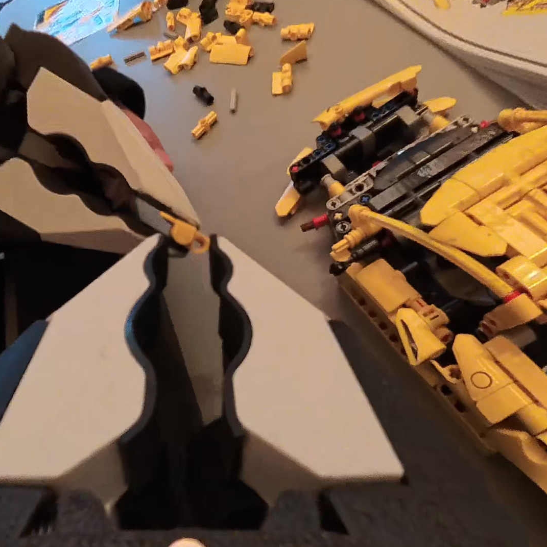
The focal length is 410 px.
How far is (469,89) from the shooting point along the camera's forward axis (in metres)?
0.288

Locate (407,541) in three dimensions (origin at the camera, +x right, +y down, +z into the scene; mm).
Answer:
(17, 36, 60)

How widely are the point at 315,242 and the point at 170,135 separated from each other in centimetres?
16.9

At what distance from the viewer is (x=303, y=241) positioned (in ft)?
0.858

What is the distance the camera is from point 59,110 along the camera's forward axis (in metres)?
0.160

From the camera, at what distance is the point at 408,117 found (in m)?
0.253

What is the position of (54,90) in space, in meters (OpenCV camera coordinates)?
(-0.094, -0.078, 0.162)

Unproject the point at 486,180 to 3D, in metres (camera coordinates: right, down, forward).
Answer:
(0.077, -0.035, 0.176)

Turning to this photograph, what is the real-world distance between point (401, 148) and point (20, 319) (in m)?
0.254

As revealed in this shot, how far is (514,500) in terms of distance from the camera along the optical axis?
18.4 centimetres

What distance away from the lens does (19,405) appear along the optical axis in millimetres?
67

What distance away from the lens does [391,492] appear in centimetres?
6.6

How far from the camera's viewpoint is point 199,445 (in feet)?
0.677

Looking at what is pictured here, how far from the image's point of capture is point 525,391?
0.523 feet

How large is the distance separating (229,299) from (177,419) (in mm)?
134
